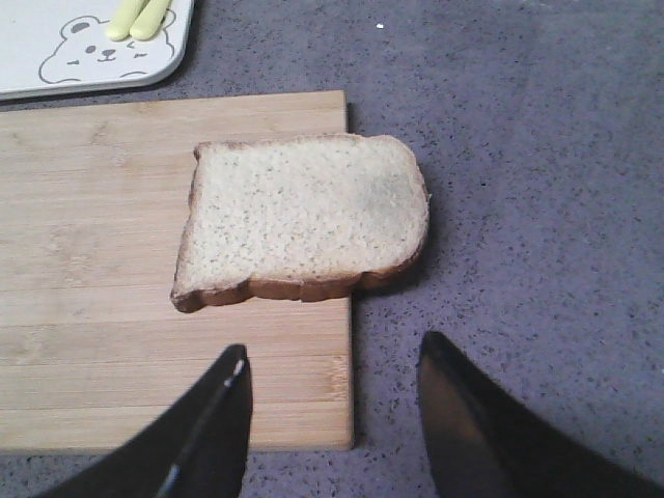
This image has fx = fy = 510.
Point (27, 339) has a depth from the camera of 28 cm.
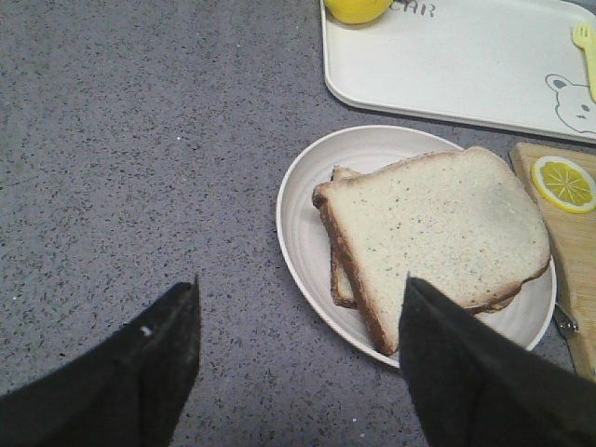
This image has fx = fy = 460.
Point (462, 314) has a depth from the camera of 9 cm.
